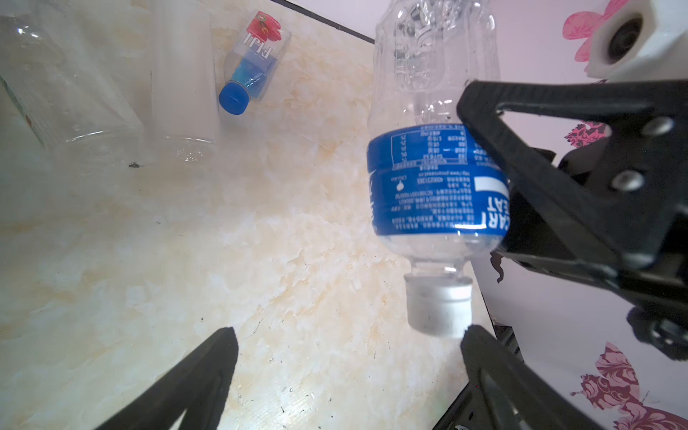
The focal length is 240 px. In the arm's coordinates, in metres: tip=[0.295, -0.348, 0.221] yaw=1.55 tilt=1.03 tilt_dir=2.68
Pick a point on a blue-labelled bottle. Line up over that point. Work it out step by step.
Blue-labelled bottle: pixel (438, 182)
Going straight down, the gripper lands at: (228, 329)
Gap right in the picture ≈ 0.018 m
Gap up in the picture ≈ 0.055 m
Picture right, in the arm's axes = (cos(yaw), sin(yaw)) = (cos(1.55), sin(1.55)) = (0.021, 1.000)
Picture up, in the arm's axes = (-sin(yaw), cos(yaw)) = (-1.000, 0.021)
Move = gap right × picture right + gap up × picture up = 0.018 × (0.021, 1.000) + 0.055 × (-1.000, 0.021) = (-0.055, 0.019) m
Target = tip + move = (0.295, -0.348) + (-0.055, 0.019) = (0.240, -0.329) m
Length of the move = √((-0.055)² + 0.019²) = 0.058 m
Lined up already (within 0.02 m)? 0.058 ≥ 0.02, so no
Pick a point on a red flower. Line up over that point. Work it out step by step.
Red flower: pixel (263, 27)
Going straight down, the gripper lands at: (228, 329)
Gap right in the picture ≈ -0.031 m (measured in the arm's xy plane; from this camera angle, the point appears right of the landing spot)
Gap up in the picture ≈ 0.342 m
Picture right, in the arm's axes = (cos(yaw), sin(yaw)) = (cos(1.55), sin(1.55)) = (0.021, 1.000)
Picture up, in the arm's axes = (-sin(yaw), cos(yaw)) = (-1.000, 0.021)
Move = gap right × picture right + gap up × picture up = -0.031 × (0.021, 1.000) + 0.342 × (-1.000, 0.021) = (-0.343, -0.024) m
Target = tip + move = (0.295, -0.348) + (-0.343, -0.024) = (-0.048, -0.372) m
Length of the move = √((-0.343)² + (-0.024)²) = 0.344 m
Lined up already (within 0.02 m)? 0.344 ≥ 0.02, so no
